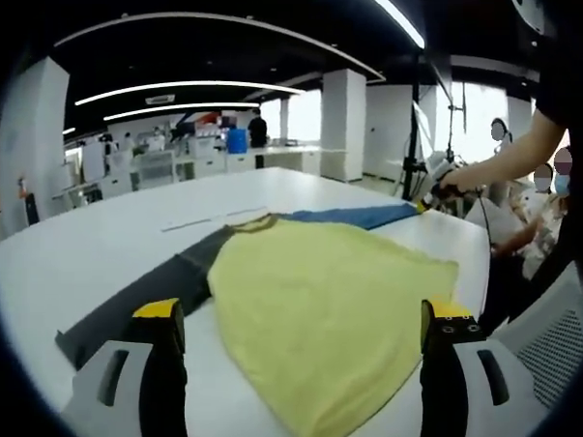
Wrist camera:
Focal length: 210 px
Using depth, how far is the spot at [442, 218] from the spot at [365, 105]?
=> That's roughly 17.5 feet.
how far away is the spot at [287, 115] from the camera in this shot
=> I'd estimate 19.6 feet.
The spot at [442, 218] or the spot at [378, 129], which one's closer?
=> the spot at [442, 218]
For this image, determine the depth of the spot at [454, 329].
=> The depth is 0.2 feet.
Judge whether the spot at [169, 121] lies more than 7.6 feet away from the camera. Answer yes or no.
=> Yes
